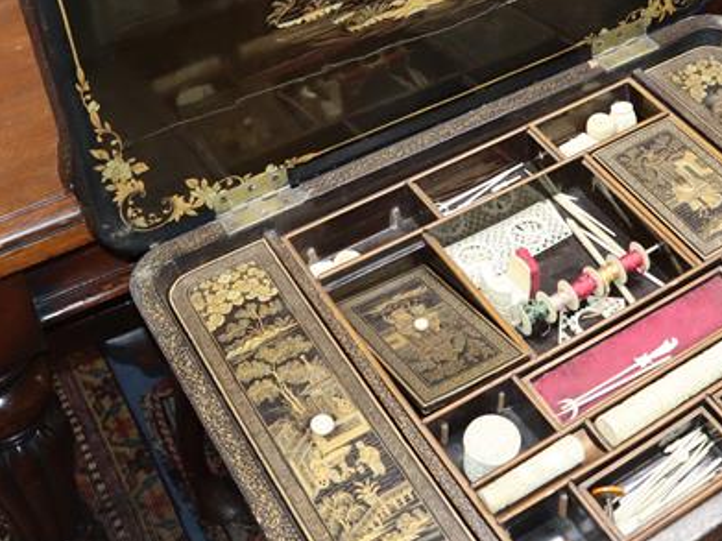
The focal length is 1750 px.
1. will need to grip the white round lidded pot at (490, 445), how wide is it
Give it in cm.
Close to 3.9 cm.
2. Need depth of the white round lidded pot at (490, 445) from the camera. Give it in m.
It's 1.234 m away.
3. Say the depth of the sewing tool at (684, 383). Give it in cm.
Approximately 124.5 cm.
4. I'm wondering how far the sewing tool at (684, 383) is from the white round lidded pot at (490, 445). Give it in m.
~0.145 m
